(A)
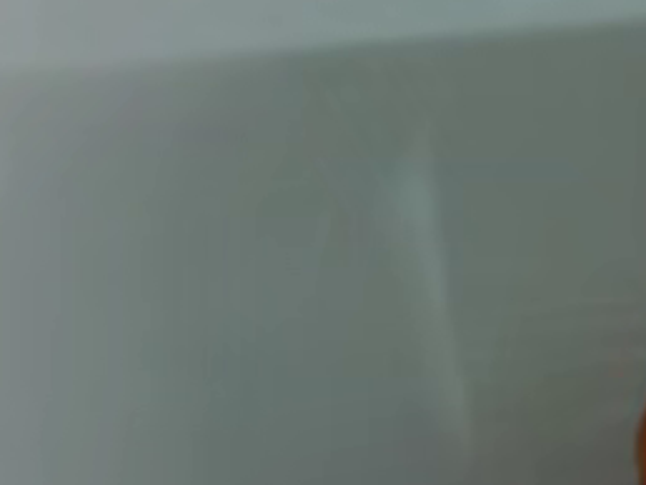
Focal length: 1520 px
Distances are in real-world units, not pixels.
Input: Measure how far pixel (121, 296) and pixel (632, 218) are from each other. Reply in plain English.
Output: From pixel (121, 296) to pixel (632, 218) it is 10.2cm.
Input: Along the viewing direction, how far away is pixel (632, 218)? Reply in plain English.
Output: From the lens, pixel (632, 218) is about 30.3cm away.
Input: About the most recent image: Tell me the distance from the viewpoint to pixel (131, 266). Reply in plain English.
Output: From where the picture was taken, pixel (131, 266) is about 29.7cm away.
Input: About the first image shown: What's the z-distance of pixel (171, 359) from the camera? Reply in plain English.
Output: Pixel (171, 359) is at a depth of 29.1cm.
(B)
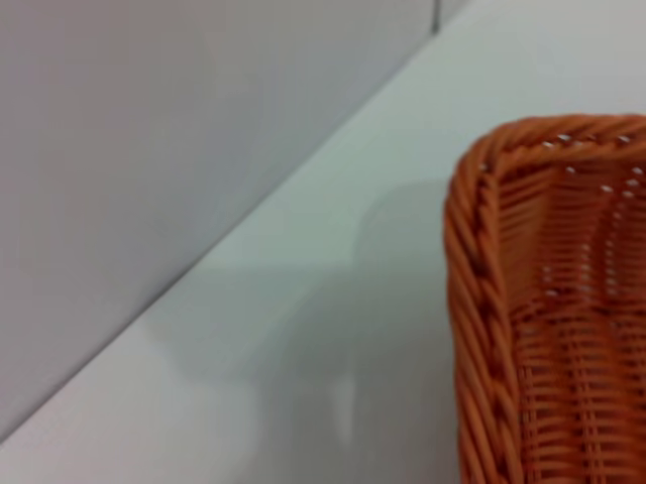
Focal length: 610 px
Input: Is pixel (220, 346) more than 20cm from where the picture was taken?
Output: Yes
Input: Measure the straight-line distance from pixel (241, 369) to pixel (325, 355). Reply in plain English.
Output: Measured point to point, pixel (241, 369) and pixel (325, 355) are 4.2cm apart.
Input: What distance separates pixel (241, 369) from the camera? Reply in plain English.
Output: The z-distance from the camera to pixel (241, 369) is 30.2cm.
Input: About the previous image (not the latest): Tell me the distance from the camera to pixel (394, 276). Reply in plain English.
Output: The distance from the camera to pixel (394, 276) comes out to 29.8cm.
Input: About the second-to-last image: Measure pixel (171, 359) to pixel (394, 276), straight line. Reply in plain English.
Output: Pixel (171, 359) and pixel (394, 276) sit about 4.6cm from each other.
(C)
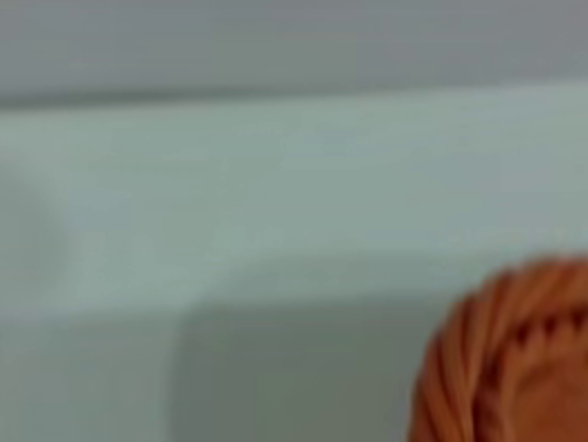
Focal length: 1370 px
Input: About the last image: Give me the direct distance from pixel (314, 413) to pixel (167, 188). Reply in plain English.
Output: The real-world distance between pixel (314, 413) and pixel (167, 188) is approximately 6.6cm.
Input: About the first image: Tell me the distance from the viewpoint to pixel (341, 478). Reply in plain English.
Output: From the lens, pixel (341, 478) is about 28.5cm away.
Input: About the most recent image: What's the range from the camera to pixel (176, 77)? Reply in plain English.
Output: The distance between the lens and pixel (176, 77) is 33.4cm.
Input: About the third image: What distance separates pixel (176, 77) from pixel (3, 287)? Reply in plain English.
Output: A string stretched from pixel (176, 77) to pixel (3, 287) would measure 6.6cm.
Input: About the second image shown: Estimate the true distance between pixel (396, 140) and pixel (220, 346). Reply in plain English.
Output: Measured point to point, pixel (396, 140) and pixel (220, 346) are 14.5cm apart.
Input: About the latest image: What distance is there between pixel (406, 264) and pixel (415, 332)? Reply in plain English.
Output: The distance of pixel (406, 264) from pixel (415, 332) is about 1.8cm.
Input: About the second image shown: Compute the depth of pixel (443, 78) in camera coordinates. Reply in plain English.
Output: The distance between the lens and pixel (443, 78) is 34.8cm.
